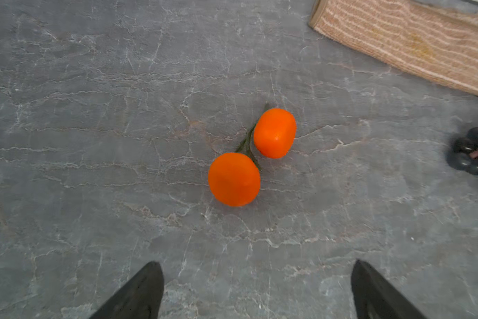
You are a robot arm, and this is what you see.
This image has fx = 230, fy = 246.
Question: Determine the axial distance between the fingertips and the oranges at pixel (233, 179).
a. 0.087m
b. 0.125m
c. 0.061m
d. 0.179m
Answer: a

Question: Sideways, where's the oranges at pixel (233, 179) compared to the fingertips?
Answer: Left: 0.017m

